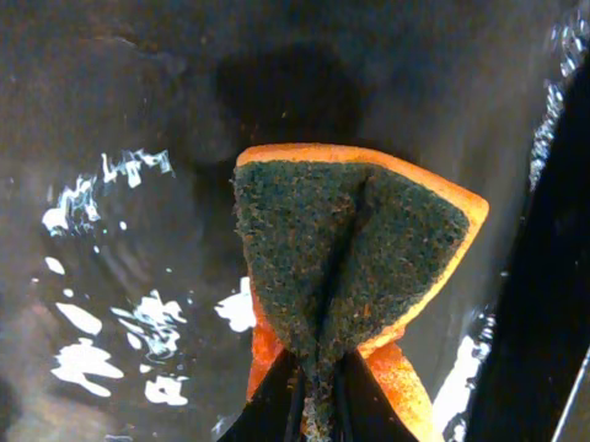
Q1. How far apart are the surface at [511, 151] and the surface at [366, 74] in real space, point to point? Tell me briefly.
A1. 0.051 m

Q2. Tell me how far into the scene the surface at [267, 263] sits, measured from the camera. Tell me briefly.
A2. About 0.093 m.

Q3. I want to know how far the surface at [464, 228] is from the camera. Tell me briefly.
A3. Depth: 0.088 m.

